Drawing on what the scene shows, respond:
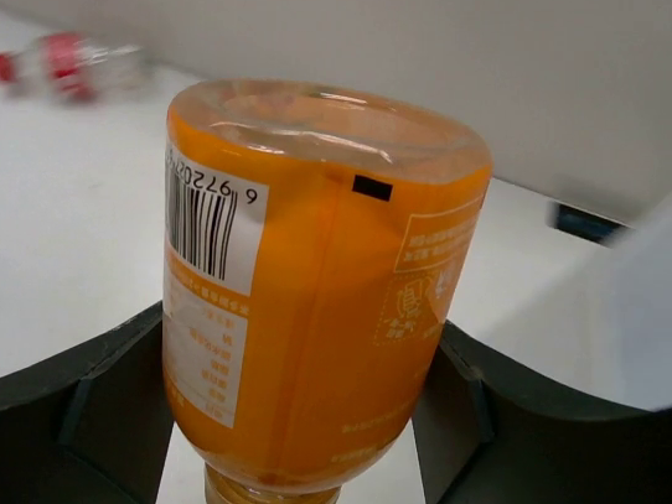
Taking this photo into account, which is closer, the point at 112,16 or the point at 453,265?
the point at 453,265

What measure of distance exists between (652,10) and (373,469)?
42.5cm

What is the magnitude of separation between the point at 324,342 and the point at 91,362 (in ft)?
0.15

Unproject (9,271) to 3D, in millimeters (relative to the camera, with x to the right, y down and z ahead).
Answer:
(-317, 19, 454)

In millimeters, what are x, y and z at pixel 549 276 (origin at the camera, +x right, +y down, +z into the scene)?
(231, 27, 532)

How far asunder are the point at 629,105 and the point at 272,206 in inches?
17.69

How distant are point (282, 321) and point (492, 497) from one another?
42 mm

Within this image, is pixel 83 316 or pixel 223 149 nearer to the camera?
pixel 223 149

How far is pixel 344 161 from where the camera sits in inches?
2.76

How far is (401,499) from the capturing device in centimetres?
43.5

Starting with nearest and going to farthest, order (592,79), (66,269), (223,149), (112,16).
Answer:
(223,149) → (592,79) → (66,269) → (112,16)

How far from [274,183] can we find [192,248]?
0.067 feet

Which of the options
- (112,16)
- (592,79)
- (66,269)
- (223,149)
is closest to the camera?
(223,149)

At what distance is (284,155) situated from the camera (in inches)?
2.71

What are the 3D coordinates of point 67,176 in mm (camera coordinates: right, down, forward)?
(-281, -79, 495)

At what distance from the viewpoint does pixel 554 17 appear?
0.37m

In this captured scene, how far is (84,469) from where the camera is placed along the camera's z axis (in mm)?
78

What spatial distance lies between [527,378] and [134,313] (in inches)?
17.17

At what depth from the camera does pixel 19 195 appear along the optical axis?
1.580 ft

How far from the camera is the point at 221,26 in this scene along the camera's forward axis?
0.48m

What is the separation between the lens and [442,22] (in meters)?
0.41

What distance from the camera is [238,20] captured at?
471mm

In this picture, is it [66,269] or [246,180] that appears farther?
[66,269]
